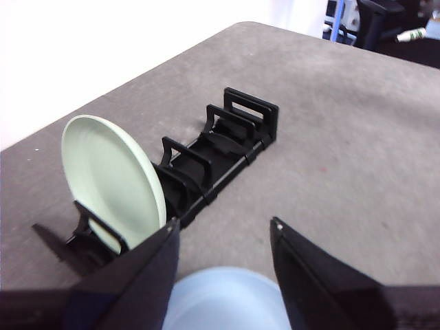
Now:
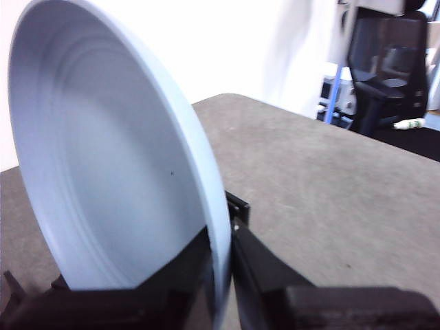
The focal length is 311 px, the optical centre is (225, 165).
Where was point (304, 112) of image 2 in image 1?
[311, 32]
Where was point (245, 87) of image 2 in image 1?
[256, 14]
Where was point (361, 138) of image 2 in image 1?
[362, 52]
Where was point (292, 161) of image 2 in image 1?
[305, 77]
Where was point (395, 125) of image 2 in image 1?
[397, 37]
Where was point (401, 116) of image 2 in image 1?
[402, 28]
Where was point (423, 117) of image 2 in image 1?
[424, 26]
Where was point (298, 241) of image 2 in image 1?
[313, 132]
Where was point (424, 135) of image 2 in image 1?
[426, 46]
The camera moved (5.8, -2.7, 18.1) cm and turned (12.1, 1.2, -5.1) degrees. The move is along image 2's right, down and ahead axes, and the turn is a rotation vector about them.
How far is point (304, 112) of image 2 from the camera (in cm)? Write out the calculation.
Same point in image 1: (311, 32)
Lens distortion: small
Corrected for the turn = (311, 32) rotated by (-12.1, -1.2, 5.1) degrees = (307, 112)
Shift in x = 307 - 304 = 3 px, too small to triangulate
Depth ≈ 145.2 cm
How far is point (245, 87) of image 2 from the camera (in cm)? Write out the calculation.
Same point in image 1: (256, 14)
Lens distortion: small
Corrected for the turn = (256, 14) rotated by (-12.1, -1.2, 5.1) degrees = (257, 92)
Shift in x = 257 - 245 = 12 px
Pixels from centre = 257 - 225 = 32 px
Depth = (focal length · move right - pixels from centre · move ahead) / shift = (311 · 5.8 - 32 · 18.1) / 12 = (1803.8 - 579.2) / 12 = 1224.6 / 12 = 102.0 cm
